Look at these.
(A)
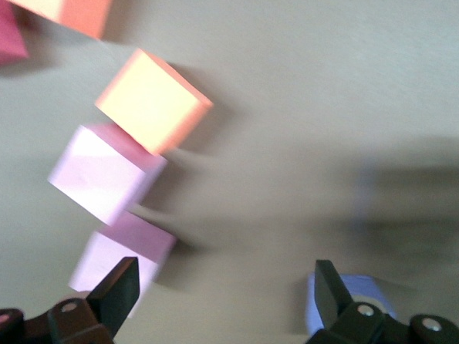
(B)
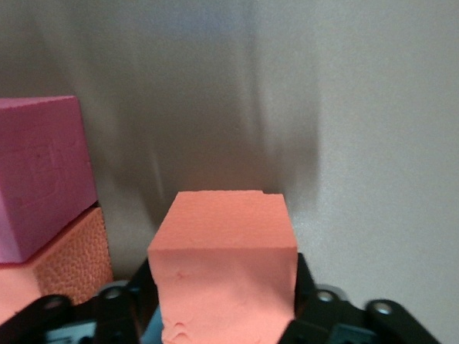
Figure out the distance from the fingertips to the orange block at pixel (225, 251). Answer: 5.7 centimeters
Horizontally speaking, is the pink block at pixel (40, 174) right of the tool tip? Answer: nope
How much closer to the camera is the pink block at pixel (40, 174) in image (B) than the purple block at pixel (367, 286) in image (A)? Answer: 15.8 centimeters
